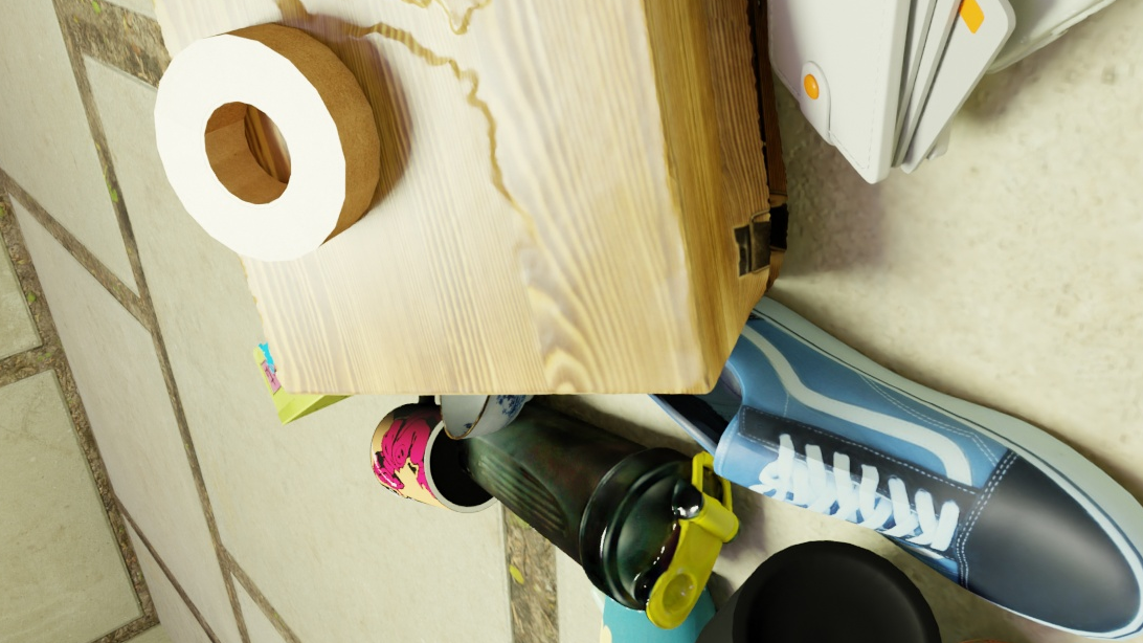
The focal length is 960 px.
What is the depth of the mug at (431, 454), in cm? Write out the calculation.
Opposite edges: (404, 404), (468, 512)
Physical size parallel to the image plane ≈ 10.2 cm
Apparent size = √((468 − 404)² + (512 − 404)²) = 126 px
Depth = focal length × physical size / apparent size = 960 × 10.2 / 126 = 77.7 cm
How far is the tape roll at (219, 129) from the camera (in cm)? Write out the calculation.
Opposite edges: (266, 23), (266, 261)
Physical size parallel to the image plane ≈ 10.0 cm
Apparent size = 261 − 23 = 238 px
Depth = focal length × physical size / apparent size = 960 × 10.0 / 238 = 40.3 cm
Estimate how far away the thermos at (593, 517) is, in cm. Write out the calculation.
Opposite edges: (463, 441), (706, 585)
Physical size parallel to the image plane ≈ 18.2 cm
Apparent size = √((706 − 463)² + (585 − 441)²) = 282 px
Depth = focal length × physical size / apparent size = 960 × 18.2 / 282 = 62.0 cm
